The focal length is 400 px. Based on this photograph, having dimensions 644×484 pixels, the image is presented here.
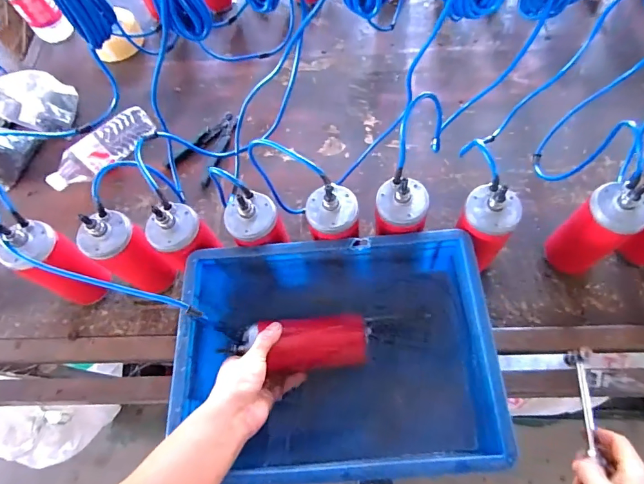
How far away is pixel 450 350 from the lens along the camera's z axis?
54.6 centimetres

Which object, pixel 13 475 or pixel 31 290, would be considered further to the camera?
pixel 13 475

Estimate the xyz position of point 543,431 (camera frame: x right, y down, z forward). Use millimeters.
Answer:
(683, 582, 1171)

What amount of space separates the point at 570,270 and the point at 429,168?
12.15 inches

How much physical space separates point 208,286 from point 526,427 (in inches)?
44.98

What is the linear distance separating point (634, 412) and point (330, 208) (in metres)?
1.304

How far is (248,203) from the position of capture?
0.548m

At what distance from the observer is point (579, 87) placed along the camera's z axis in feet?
2.677

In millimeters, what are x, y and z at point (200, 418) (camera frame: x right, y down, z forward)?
(-132, 193, 436)

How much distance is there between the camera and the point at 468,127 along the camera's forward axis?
824mm

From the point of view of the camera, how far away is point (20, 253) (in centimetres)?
56.6

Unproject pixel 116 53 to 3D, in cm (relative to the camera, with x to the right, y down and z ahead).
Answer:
(-46.3, -42.6, 92.8)

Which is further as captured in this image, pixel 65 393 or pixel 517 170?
pixel 517 170

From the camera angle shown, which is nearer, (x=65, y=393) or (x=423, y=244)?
(x=423, y=244)

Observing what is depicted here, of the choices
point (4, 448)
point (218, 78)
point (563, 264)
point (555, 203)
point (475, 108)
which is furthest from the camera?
point (4, 448)

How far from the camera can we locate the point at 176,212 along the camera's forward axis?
57.6 centimetres

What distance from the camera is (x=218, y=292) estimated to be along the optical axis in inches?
22.91

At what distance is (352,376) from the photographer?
557 millimetres

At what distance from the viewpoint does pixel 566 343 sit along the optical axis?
1.989 ft

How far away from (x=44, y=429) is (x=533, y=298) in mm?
1269

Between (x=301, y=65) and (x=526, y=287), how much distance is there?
678mm

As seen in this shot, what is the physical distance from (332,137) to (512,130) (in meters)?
0.368

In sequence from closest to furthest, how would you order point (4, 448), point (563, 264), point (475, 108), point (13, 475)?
point (563, 264) → point (475, 108) → point (4, 448) → point (13, 475)
